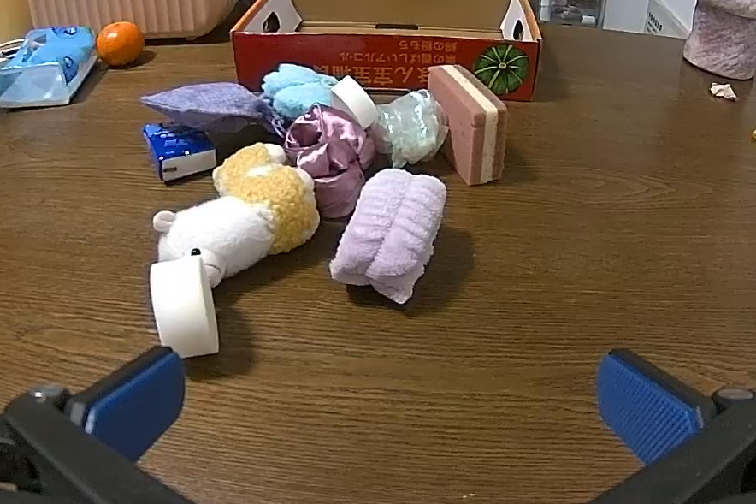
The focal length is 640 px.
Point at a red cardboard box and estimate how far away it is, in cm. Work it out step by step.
Pixel: (380, 35)
Endpoints: (231, 31), (540, 44)
Apparent size = sqrt((540 - 231)^2 + (44 - 31)^2) = 309 px
Physical size: about 33.6 cm
Depth = focal length * physical size / apparent size = 640 * 33.6 / 309 = 69.6 cm
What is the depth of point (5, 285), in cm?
42.8
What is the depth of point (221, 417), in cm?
34.4
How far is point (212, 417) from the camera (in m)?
0.344
